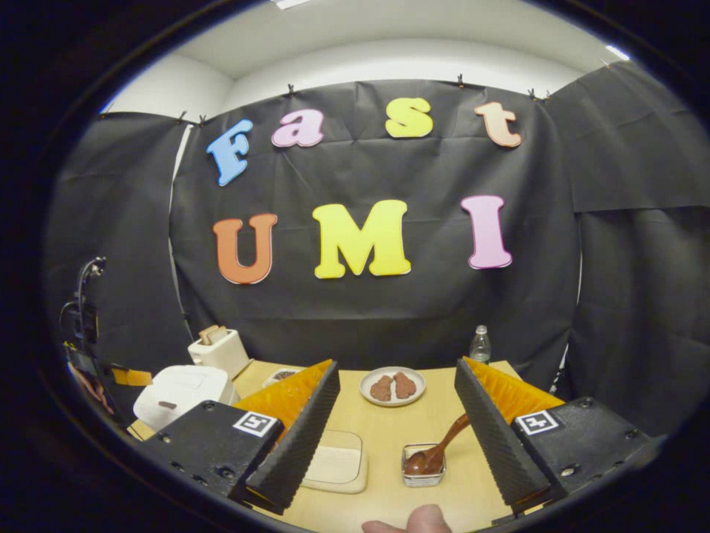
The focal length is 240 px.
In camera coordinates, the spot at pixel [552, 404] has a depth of 5.9 cm.
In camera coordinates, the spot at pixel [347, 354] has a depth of 88.1 cm.
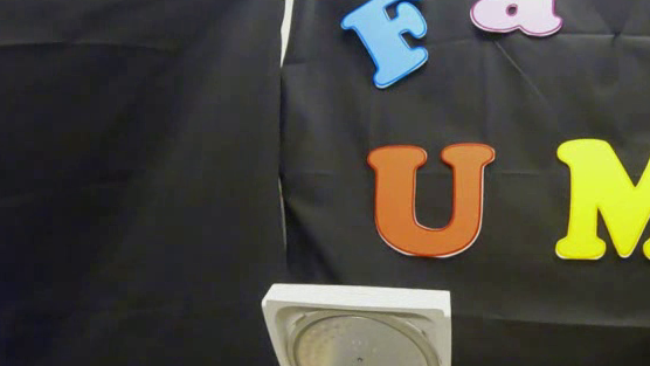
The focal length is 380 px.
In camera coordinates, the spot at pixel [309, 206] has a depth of 96.5 cm.
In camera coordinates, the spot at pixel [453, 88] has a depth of 80.3 cm.
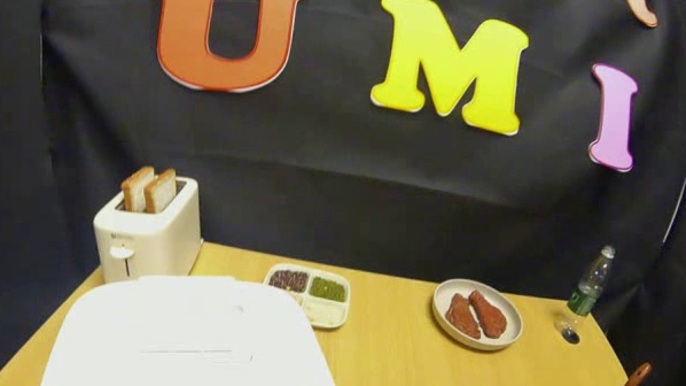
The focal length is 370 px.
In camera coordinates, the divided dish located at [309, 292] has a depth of 58.7 cm.
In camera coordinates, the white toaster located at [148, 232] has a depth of 41.6 cm.
